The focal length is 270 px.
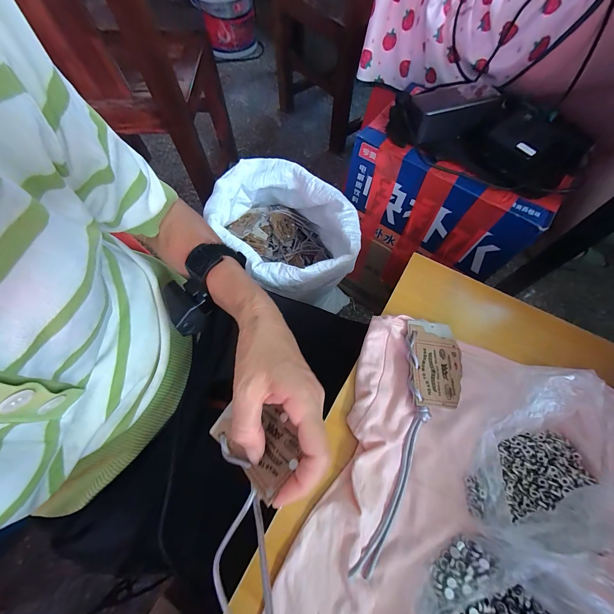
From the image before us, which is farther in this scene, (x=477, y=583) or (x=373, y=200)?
(x=373, y=200)

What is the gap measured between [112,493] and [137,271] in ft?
0.844

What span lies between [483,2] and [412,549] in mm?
751

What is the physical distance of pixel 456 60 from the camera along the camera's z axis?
0.504m

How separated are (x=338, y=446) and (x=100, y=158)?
0.999 ft

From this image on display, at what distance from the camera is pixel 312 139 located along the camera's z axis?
1.239m

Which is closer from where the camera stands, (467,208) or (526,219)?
(526,219)

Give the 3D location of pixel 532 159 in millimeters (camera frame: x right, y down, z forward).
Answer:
(313, -205, 372)

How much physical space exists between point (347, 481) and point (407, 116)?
1.757ft

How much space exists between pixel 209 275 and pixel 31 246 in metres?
0.124

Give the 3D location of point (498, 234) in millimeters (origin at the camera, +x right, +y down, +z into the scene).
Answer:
(305, -115, 427)

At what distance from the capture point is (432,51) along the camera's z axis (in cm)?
51.2

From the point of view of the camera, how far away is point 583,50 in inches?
17.40

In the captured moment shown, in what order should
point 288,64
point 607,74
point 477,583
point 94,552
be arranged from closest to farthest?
1. point 477,583
2. point 94,552
3. point 607,74
4. point 288,64

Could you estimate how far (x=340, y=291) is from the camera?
855 millimetres

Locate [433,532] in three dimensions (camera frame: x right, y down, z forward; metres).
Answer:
(0.104, 0.186, 0.221)

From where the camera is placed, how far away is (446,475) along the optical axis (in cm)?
24.2

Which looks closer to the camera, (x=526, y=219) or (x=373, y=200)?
(x=526, y=219)

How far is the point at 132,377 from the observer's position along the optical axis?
274 mm

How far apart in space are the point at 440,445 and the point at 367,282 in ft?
1.704

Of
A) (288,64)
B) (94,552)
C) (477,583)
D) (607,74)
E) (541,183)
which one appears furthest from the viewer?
(288,64)

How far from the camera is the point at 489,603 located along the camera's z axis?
0.201 metres

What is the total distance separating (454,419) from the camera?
0.260m
